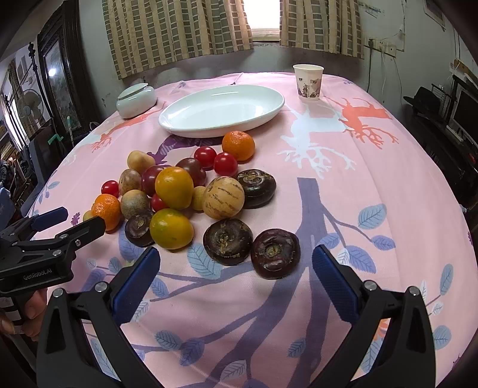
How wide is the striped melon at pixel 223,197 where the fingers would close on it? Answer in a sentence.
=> The breadth of the striped melon at pixel 223,197 is about 38 mm.
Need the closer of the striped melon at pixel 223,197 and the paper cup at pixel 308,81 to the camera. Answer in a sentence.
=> For the striped melon at pixel 223,197 versus the paper cup at pixel 308,81, closer to the camera is the striped melon.
